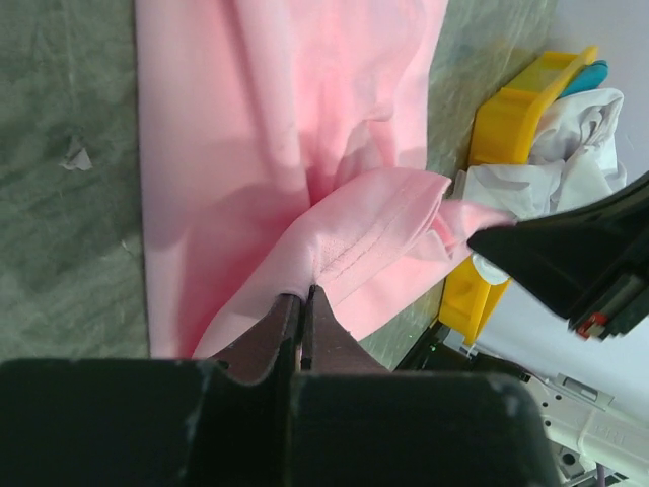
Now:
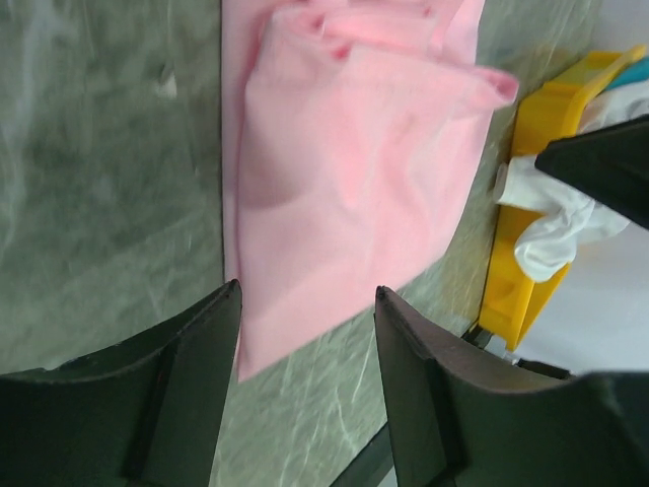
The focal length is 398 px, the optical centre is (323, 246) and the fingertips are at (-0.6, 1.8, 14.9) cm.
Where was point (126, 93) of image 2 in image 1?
[24, 178]
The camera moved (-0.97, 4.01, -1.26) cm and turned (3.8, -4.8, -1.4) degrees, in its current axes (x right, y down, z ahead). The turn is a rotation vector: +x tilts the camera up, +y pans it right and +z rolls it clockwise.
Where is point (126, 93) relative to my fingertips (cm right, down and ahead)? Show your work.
In image 1: (24, 178)
Lens distortion: small
Without the rotation = (24, 178) rotated by (-3.8, 4.8, 1.4) degrees = (77, 202)
Parallax in y = 202 − 93 = 109 px
Pixels from centre = 202 − 246 = -44 px
Depth = (focal length × move down − pixels from centre × move ahead) ÷ parallax = (398 × 4.01 − (-44) × (-1.26)) ÷ 109 = (1595.98 − 55.44) ÷ 109 = 1540.54 ÷ 109 = 14.1 cm
Right of the camera = (x − centre x) × depth ÷ focal length = (126 − 323) × 14.1 ÷ 398 = -7.0 cm
Down from the camera = (y − centre y) × depth ÷ focal length = (93 − 246) × 14.1 ÷ 398 = -5.4 cm
Offset = (right, down, depth) − fingertips = (-7.0, -5.4, 14.1) − (-0.6, 1.8, 14.9) = (-6.4, -7.2, -0.8) cm
Between the fingers? no
